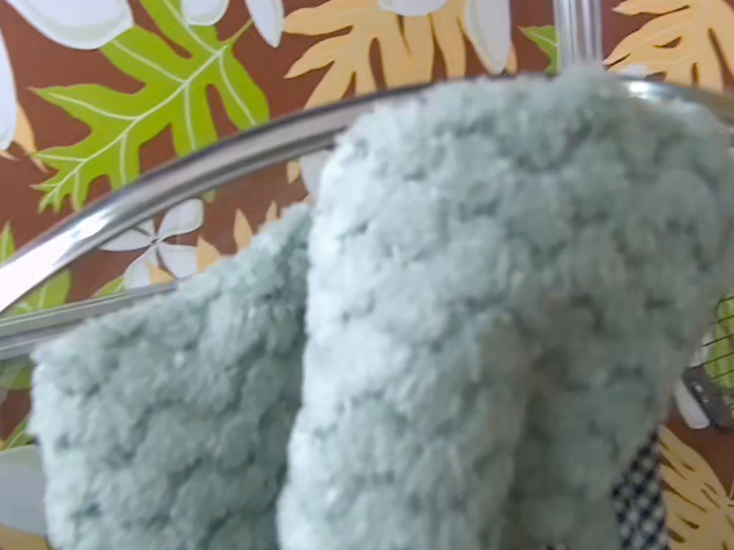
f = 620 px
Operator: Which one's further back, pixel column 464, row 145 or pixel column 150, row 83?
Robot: pixel column 150, row 83
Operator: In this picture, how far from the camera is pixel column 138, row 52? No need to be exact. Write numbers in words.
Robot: twenty-two inches
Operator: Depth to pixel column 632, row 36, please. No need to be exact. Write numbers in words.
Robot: twenty-six inches
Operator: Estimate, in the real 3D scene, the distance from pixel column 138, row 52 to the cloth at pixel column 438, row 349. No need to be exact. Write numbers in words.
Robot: twenty-three inches
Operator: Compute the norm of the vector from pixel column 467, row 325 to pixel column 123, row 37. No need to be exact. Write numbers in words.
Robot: twenty-three inches
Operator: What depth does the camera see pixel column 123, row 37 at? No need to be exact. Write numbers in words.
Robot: twenty-two inches
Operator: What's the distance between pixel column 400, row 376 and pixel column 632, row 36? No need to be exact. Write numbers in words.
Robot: twenty-eight inches
